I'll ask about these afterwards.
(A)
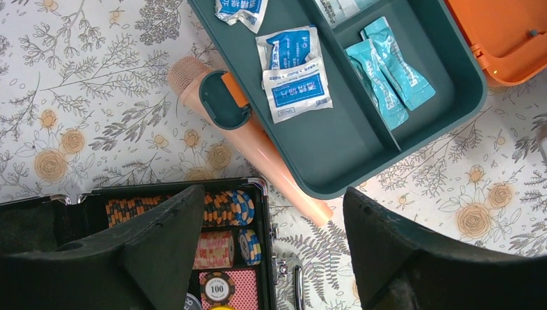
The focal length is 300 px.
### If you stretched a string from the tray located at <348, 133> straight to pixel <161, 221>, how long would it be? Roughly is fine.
~181 millimetres

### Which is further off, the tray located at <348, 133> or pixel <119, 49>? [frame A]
I'd go with pixel <119, 49>.

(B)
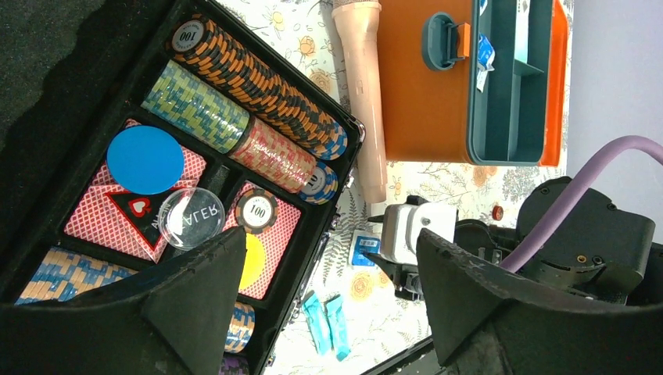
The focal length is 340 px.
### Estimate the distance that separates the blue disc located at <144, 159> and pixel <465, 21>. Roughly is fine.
286 millimetres

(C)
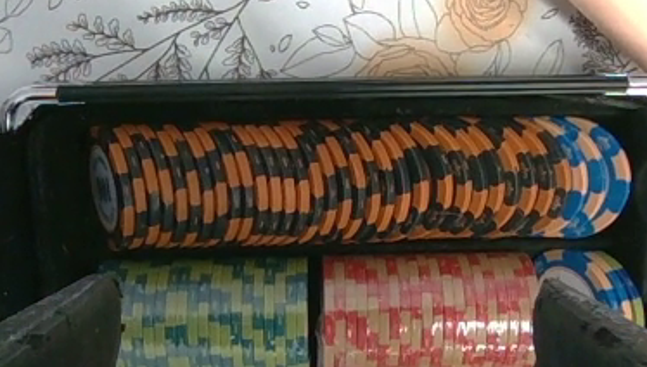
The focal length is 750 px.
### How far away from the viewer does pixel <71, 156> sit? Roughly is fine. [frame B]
The depth is 210 millimetres.

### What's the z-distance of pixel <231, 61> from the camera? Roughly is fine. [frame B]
I'd say 253 millimetres.

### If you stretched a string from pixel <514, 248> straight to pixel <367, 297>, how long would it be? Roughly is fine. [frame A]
Looks like 359 millimetres.

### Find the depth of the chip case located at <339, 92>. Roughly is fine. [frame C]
Around 222 millimetres.

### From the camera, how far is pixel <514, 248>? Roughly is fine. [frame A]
Estimated at 351 millimetres.

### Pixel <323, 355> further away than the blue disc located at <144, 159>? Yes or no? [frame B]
Yes

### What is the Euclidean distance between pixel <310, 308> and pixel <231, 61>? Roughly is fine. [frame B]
That's roughly 253 millimetres.

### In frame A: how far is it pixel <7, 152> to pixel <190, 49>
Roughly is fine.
approx 255 millimetres

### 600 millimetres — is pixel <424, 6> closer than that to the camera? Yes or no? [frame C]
Yes

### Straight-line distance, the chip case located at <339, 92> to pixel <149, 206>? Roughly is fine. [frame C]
~66 millimetres

